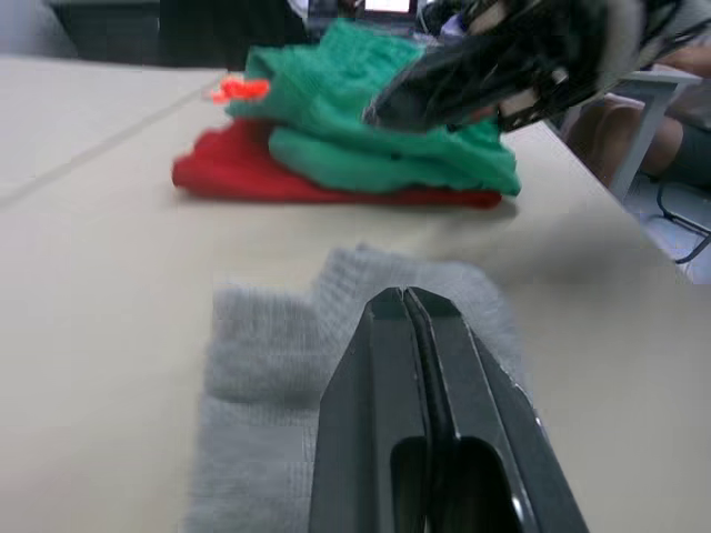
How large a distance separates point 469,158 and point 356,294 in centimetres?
15.9

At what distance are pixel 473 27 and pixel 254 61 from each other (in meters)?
0.247

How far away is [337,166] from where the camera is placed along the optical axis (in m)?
0.283

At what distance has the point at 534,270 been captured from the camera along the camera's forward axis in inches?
8.92

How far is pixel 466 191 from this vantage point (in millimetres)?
291

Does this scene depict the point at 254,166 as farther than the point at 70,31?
No

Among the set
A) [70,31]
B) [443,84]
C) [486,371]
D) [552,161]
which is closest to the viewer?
[486,371]

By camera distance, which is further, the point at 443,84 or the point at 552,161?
the point at 552,161

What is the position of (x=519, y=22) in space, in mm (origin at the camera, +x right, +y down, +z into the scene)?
(65, -91, 161)

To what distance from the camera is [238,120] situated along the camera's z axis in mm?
335

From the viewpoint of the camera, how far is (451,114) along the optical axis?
17.6 cm

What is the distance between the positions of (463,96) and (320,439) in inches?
5.92

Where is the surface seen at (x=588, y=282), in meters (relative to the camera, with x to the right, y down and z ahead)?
(0.123, 0.010, 0.220)

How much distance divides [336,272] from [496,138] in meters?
0.190

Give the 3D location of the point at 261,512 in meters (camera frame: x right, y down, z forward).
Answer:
(-0.020, 0.056, 0.096)

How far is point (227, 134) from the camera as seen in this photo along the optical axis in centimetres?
32.4

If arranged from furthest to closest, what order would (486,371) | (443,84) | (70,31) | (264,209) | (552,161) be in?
(70,31)
(552,161)
(264,209)
(443,84)
(486,371)

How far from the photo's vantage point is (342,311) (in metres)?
0.148

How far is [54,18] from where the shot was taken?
2.633 ft

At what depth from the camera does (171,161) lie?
0.314 meters

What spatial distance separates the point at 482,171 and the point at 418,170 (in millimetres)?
42

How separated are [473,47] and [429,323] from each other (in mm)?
134

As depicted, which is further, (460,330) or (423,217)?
(423,217)
